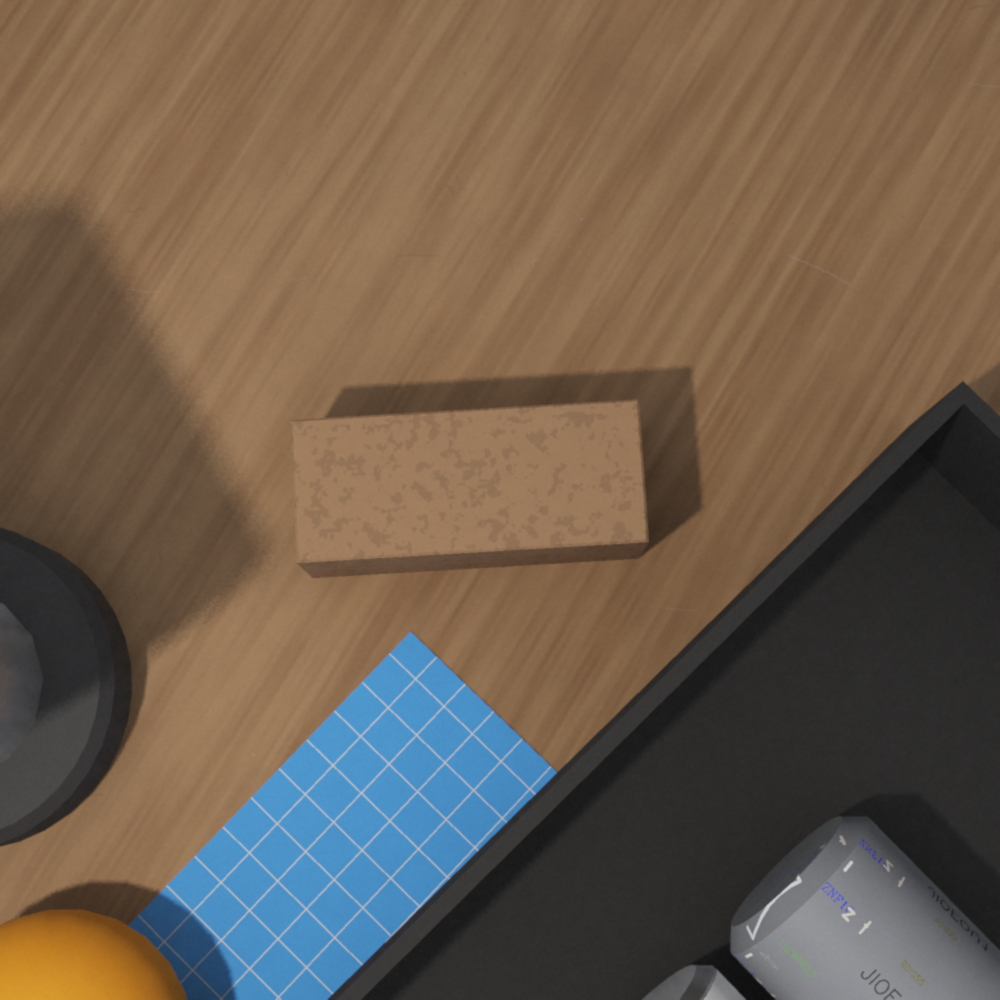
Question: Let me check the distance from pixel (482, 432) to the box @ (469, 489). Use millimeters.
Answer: 19 mm

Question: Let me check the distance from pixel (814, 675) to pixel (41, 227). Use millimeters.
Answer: 312 mm

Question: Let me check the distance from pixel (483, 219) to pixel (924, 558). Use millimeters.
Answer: 194 mm

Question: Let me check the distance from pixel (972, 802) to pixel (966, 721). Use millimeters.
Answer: 27 mm

